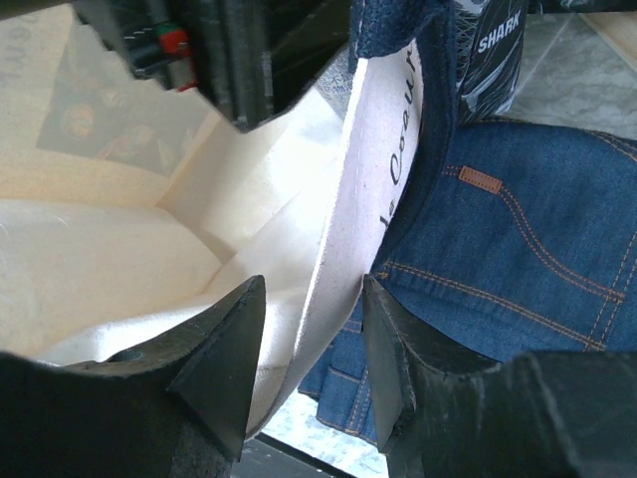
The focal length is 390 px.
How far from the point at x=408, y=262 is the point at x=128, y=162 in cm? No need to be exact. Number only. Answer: 23
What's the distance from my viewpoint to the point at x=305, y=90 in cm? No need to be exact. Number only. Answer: 14
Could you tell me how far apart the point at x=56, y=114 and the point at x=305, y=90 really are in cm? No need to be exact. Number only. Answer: 19
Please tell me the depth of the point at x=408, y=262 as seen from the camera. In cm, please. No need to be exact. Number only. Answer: 28
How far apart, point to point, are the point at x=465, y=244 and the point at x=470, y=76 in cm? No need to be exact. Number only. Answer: 11
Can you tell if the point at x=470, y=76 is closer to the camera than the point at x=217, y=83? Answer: no
